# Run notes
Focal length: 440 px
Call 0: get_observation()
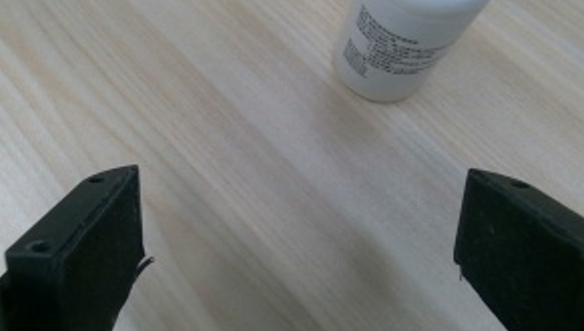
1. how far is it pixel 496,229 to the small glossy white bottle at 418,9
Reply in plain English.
Estimated: 5.1 cm.
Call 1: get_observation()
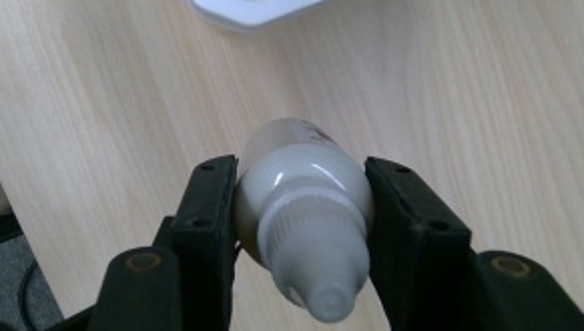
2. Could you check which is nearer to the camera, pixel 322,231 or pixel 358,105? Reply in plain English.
It looks like pixel 322,231 is nearer.
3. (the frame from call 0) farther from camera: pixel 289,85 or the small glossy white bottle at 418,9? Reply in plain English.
Pixel 289,85 is further.
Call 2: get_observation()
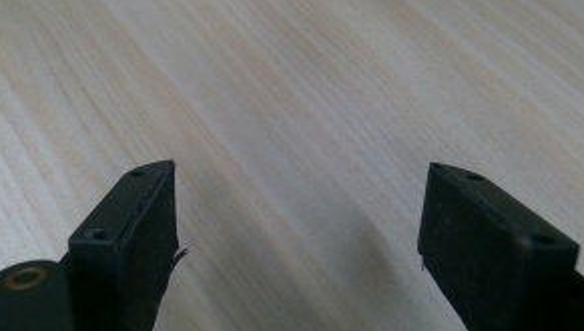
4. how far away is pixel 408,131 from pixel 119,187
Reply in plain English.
Around 9.0 cm, point to point.
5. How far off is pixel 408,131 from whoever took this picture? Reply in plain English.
Around 13.8 cm.
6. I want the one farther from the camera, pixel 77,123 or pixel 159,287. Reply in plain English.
I think pixel 77,123.
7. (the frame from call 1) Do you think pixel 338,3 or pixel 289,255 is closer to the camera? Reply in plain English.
Pixel 289,255 is closer.
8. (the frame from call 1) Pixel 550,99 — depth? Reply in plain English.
Maybe 30.9 cm.
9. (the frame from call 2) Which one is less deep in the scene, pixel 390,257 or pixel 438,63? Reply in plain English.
It looks like pixel 390,257 is nearer.
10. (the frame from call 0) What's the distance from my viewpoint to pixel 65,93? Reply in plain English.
The camera is 13.3 cm from pixel 65,93.
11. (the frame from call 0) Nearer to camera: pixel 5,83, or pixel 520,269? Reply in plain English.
The nearer one is pixel 520,269.
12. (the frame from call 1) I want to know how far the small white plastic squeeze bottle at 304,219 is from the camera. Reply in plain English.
8.0 cm or so.
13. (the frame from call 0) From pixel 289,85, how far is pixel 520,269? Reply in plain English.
About 8.8 cm.
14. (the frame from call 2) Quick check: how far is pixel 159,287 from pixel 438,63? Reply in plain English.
approx 11.3 cm
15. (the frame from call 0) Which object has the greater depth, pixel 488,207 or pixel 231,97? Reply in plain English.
My answer is pixel 231,97.
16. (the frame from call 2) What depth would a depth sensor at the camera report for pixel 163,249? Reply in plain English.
About 8.6 cm.
